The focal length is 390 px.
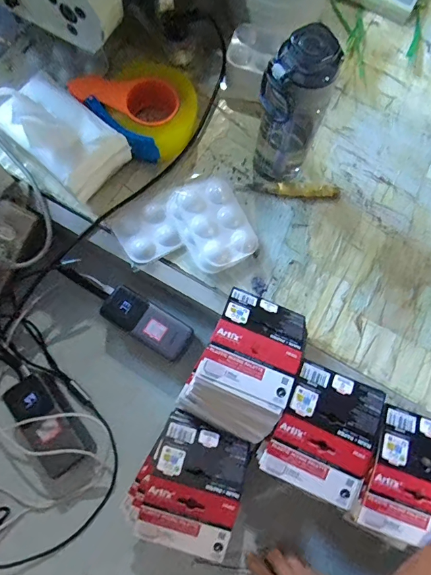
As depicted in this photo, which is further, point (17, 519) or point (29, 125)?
point (17, 519)

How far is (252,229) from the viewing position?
560 mm

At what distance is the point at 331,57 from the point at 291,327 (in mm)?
296

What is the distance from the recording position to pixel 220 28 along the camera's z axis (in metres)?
0.632

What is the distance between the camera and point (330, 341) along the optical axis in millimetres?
529

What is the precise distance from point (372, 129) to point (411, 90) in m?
0.114

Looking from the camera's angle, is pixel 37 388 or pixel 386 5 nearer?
pixel 37 388

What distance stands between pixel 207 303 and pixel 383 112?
433 millimetres

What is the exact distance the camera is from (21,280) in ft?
1.843

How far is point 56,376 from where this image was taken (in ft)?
1.886

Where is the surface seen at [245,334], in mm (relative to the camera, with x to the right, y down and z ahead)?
(34, 52, 444)

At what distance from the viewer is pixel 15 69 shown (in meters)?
0.621

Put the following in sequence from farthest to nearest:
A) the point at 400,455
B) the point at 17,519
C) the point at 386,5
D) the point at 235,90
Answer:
the point at 386,5
the point at 235,90
the point at 17,519
the point at 400,455

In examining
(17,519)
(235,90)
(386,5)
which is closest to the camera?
(17,519)

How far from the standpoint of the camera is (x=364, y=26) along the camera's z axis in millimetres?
672

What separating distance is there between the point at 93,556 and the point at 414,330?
0.520 metres

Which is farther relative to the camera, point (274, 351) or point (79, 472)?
point (79, 472)

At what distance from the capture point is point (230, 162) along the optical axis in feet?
1.935

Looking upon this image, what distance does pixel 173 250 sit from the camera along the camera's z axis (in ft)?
1.792

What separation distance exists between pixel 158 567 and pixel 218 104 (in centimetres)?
67.1

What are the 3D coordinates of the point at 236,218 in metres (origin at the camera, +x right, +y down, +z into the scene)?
(0.030, -0.099, 0.554)

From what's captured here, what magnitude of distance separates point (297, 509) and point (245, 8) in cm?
74.9

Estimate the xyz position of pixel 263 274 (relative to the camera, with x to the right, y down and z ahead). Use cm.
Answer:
(6.7, -1.9, 54.9)
